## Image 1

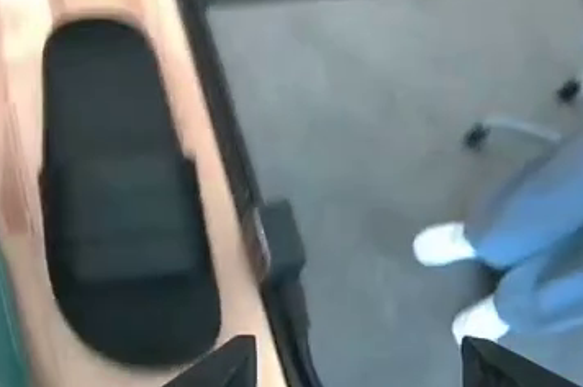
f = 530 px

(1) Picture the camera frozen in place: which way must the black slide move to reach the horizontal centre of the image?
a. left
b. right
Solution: b
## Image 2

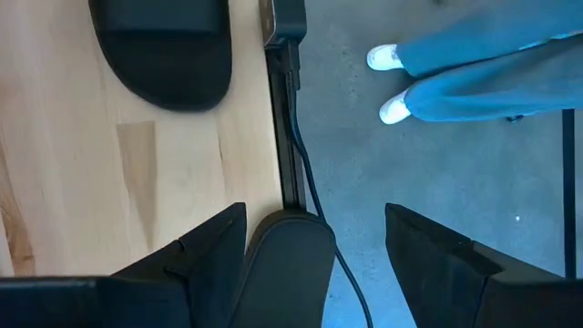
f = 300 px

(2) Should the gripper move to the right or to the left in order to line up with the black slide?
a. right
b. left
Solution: b
